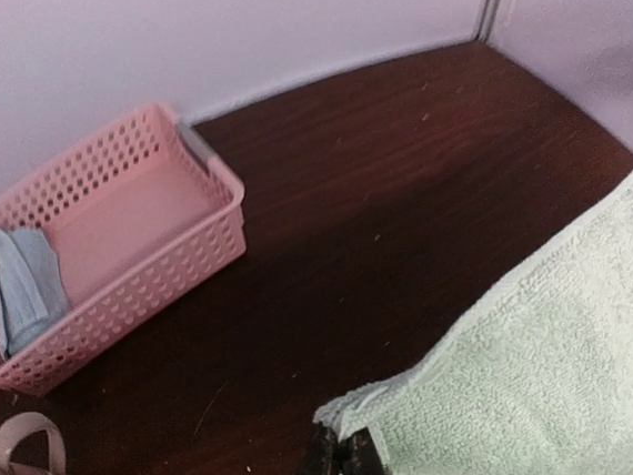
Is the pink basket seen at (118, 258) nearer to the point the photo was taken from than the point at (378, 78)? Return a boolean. True
